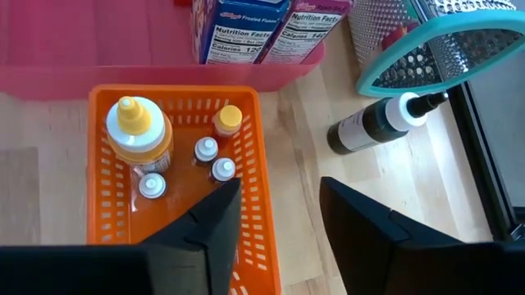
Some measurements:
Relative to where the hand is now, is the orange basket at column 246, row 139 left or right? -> For the orange basket at column 246, row 139, it's left.
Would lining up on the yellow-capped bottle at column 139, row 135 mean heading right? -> nope
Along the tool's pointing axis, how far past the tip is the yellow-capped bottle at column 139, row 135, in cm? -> That'd be 2.9 centimeters.
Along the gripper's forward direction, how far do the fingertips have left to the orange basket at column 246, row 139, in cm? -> 10.3 centimeters along the approach axis.
